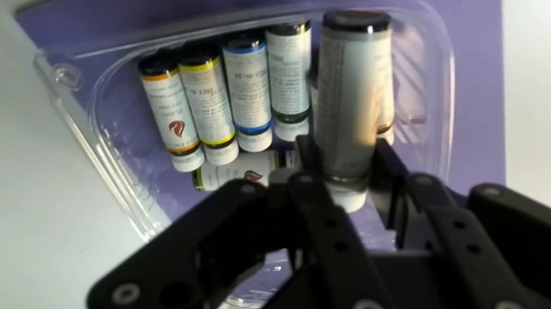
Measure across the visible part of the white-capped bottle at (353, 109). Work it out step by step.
True size ~ 2.4 cm
Edge pixels: (318, 107), (380, 112)
Size in pixels = sqrt((380 - 318)**2 + (112 - 107)**2) = 62 px
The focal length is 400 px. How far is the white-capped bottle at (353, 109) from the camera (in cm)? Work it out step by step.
Distance from the camera = focal length * true size / size in pixels = 400 * 2.4 / 62 = 15.5 cm
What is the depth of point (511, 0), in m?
0.219
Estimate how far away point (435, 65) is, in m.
0.239
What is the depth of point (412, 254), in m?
0.097
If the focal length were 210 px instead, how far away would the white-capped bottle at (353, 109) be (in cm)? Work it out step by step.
Distance from the camera = focal length * true size / size in pixels = 210 * 2.4 / 62 = 8.1 cm
